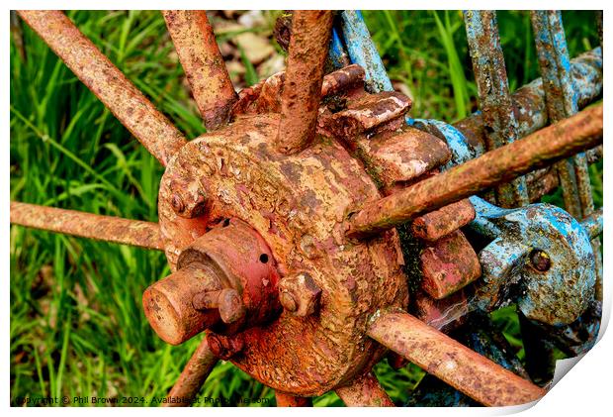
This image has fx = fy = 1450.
The metal wheel hub — how wide is it in reality? I need it in cm.
Answer: 15.3 centimetres
Tell me how wide the rusty bolt @ (300, 294) is. I need it in cm.
Answer: 2.4 centimetres
